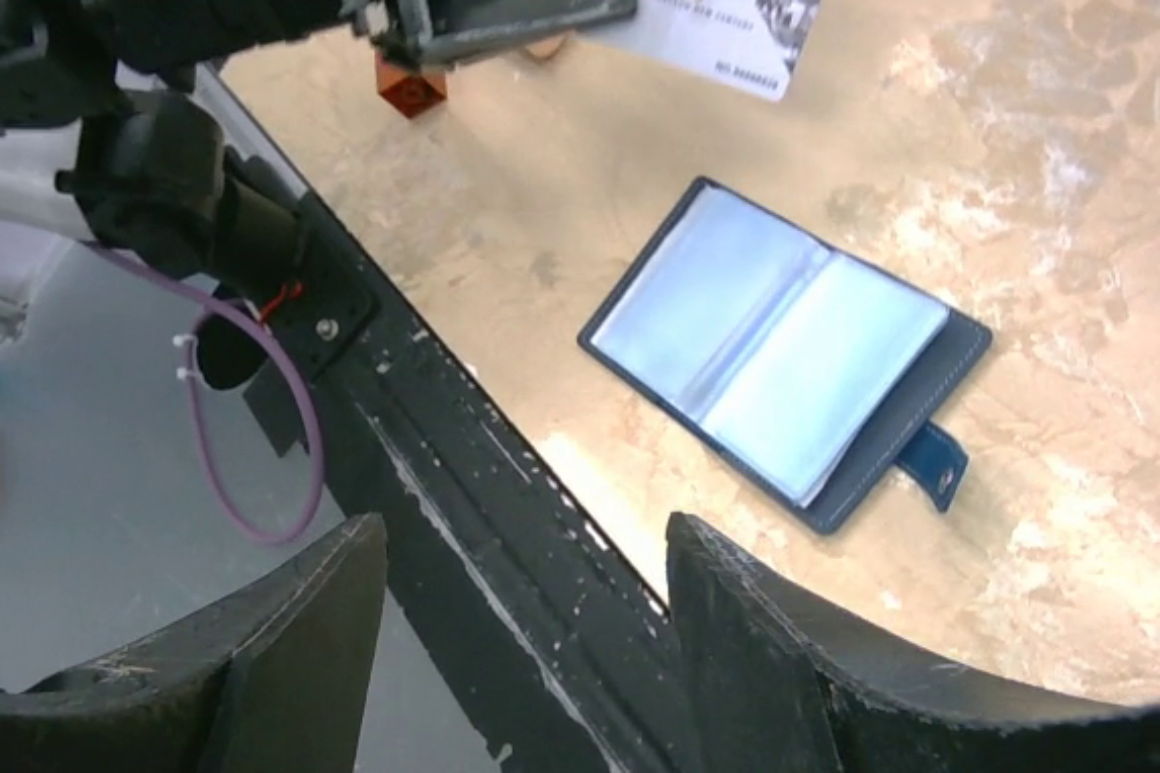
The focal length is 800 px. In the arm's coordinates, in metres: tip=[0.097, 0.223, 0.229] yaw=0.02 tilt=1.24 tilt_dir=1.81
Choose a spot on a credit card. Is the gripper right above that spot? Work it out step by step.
Credit card: pixel (725, 5)
Going straight down, the gripper lands at: (804, 614)
Gap right in the picture: about 0.019 m (measured parallel to the ground, though from here the point appears left of the landing spot)
Gap up in the picture: about 0.210 m
Picture right, in the arm's axes = (cos(yaw), sin(yaw)) = (cos(0.02), sin(0.02)) = (1.000, 0.020)
Picture up, in the arm's axes = (-sin(yaw), cos(yaw)) = (-0.020, 1.000)
Move = gap right * picture right + gap up * picture up = 0.019 * (1.000, 0.020) + 0.210 * (-0.020, 1.000) = (0.015, 0.210) m
New position = tip + move = (0.097, 0.223) + (0.015, 0.210) = (0.112, 0.433) m
Length of the move = sqrt(0.015^2 + 0.210^2) = 0.211 m
Lined up (within 0.02 m)? 0.211 >= 0.02, so no
